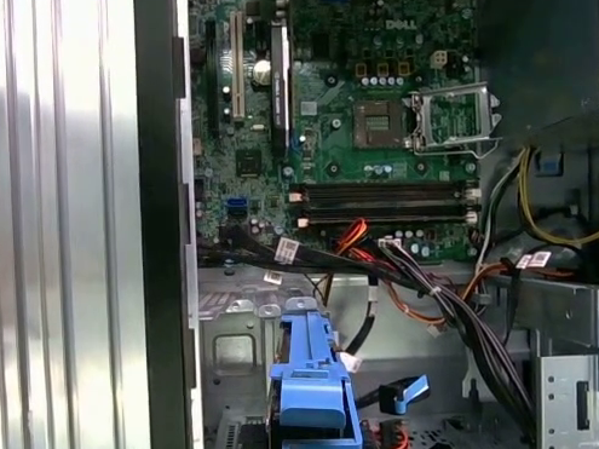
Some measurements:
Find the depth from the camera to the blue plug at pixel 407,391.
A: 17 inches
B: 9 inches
B
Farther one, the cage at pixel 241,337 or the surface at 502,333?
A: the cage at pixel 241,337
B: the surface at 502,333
A
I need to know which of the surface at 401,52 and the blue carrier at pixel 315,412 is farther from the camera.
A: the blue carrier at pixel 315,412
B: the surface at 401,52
B
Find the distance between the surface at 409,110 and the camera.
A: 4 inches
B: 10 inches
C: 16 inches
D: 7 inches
C
